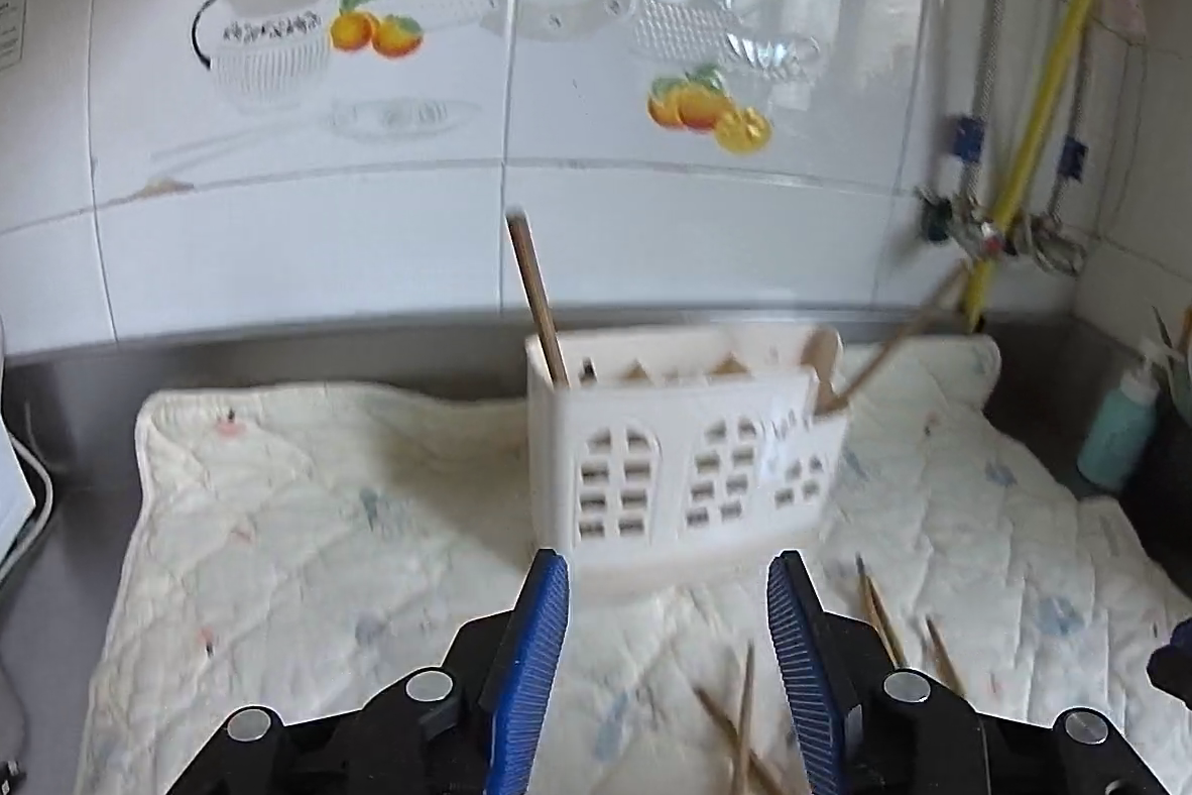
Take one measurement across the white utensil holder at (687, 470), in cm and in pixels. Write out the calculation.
Actual size ≈ 15.4 cm
Opposite edges: (684, 328), (694, 580)
Size in the image = √((694 − 684)² + (580 − 328)²) = 252 px
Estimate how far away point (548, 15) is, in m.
0.353
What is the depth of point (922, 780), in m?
0.058
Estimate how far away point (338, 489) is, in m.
0.405
